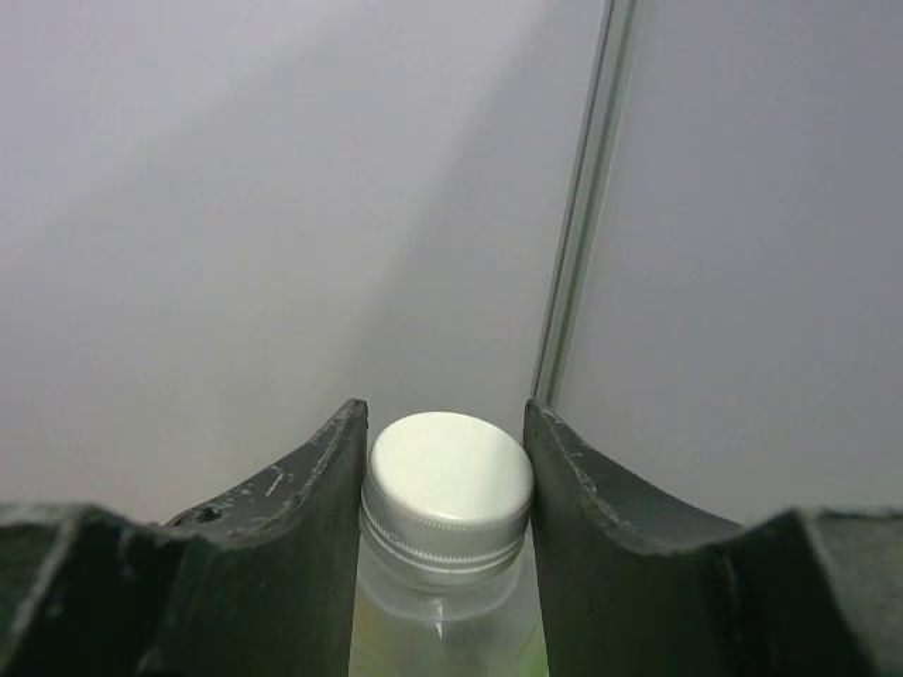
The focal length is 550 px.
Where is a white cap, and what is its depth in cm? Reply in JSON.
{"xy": [446, 497], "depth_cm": 11.2}
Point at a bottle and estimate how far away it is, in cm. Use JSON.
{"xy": [446, 600], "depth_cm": 12.4}
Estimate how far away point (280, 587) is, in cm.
6.8
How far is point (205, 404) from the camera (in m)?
0.62
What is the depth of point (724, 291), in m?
0.48
